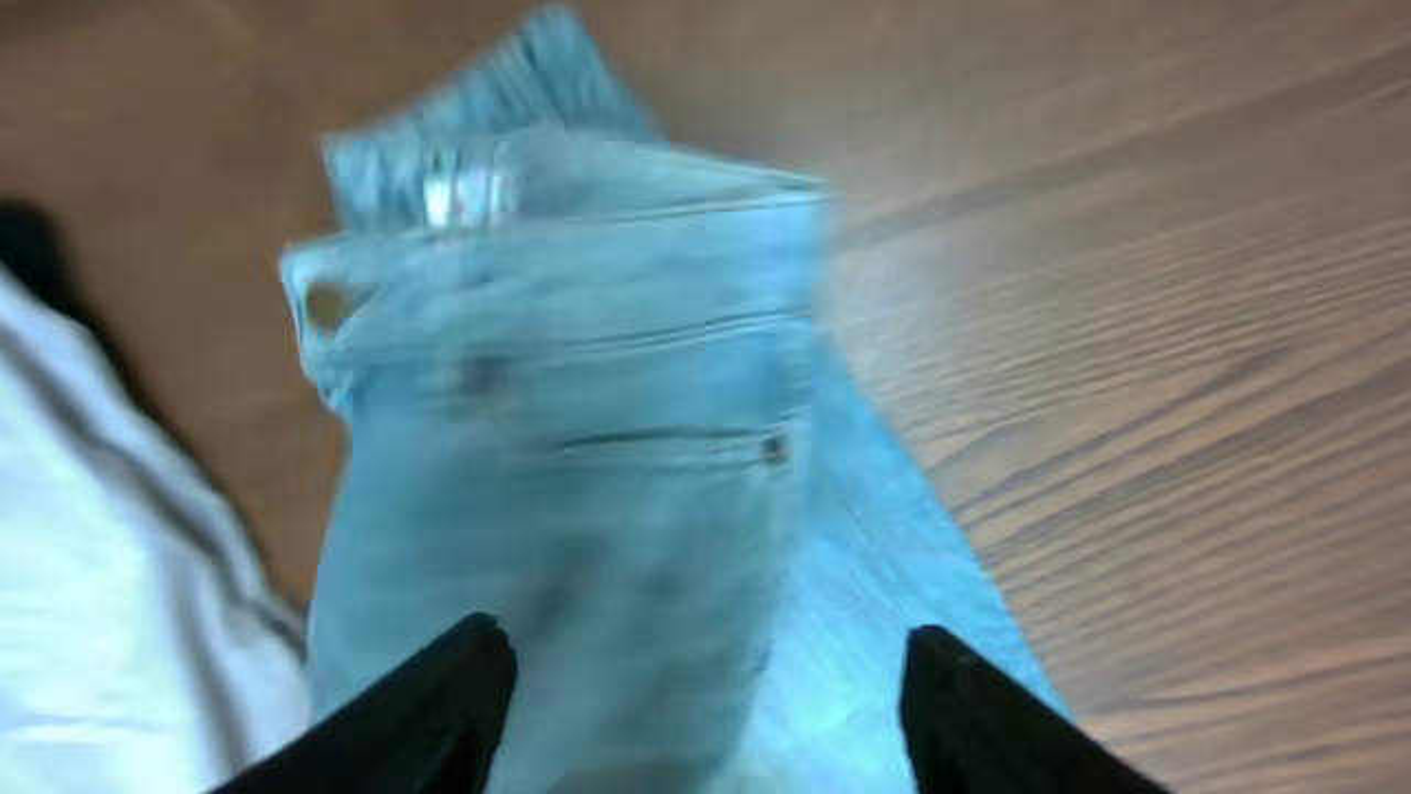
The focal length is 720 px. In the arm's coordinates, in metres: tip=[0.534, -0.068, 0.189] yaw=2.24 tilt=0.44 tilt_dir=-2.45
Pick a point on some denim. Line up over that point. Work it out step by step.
Denim: at (633, 484)
Going straight down, the gripper lands at: (709, 480)
Offset right in the image ≈ -0.028 m
Offset up in the image ≈ -0.002 m
Image right, in the arm's axes = (cos(yaw), sin(yaw)) = (cos(2.24), sin(2.24)) = (-0.620, 0.784)
Image up, in the arm's axes = (-sin(yaw), cos(yaw)) = (-0.784, -0.620)
Move = offset right × image right + offset up × image up = -0.028 × (-0.620, 0.784) + (-0.002) × (-0.784, -0.620) = (0.019, -0.021) m
Goal = tip + move = (0.534, -0.068) + (0.019, -0.021) = (0.553, -0.089) m
Distance to move = √(0.019² + (-0.021)²) = 0.028 m
Lined up before moving (within 0.02 m)? 0.028 ≥ 0.02, so no
